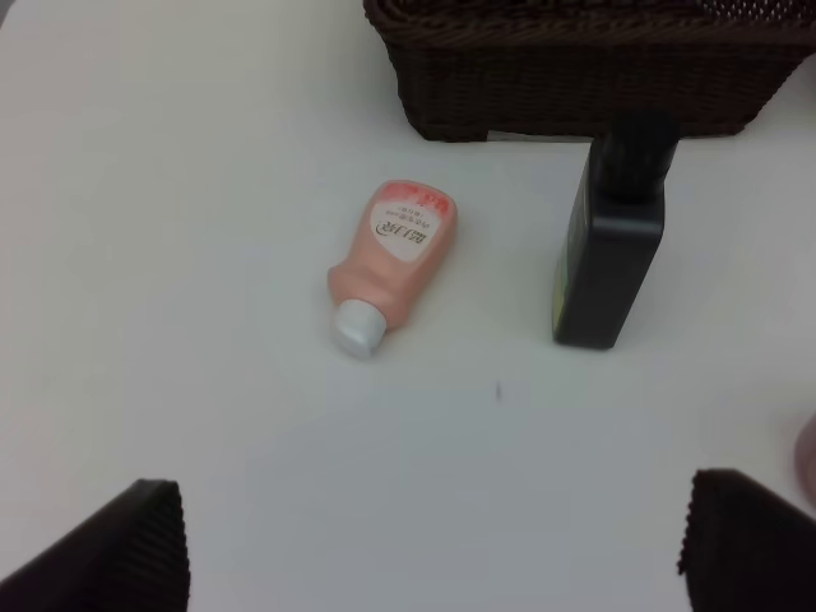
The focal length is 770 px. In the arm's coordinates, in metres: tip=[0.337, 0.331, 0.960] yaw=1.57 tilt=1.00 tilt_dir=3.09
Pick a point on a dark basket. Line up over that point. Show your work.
Dark basket: at (574, 75)
Spot straight below the gripper: below the image
Error right in the image ≈ 0.112 m
Error up in the image ≈ 0.342 m
Image right, in the arm's axes = (cos(yaw), sin(yaw)) = (cos(1.57), sin(1.57)) = (0.001, 1.000)
Image up, in the arm's axes = (-sin(yaw), cos(yaw)) = (-1.000, 0.001)
Move = error right × image right + error up × image up = 0.112 × (0.001, 1.000) + 0.342 × (-1.000, 0.001) = (-0.342, 0.112) m
Target = tip + move = (0.337, 0.331) + (-0.342, 0.112) = (-0.005, 0.443) m
Distance to move = √((-0.342)² + 0.112²) = 0.360 m
Lined up to begin with (within 0.02 m)? 0.360 ≥ 0.02, so no
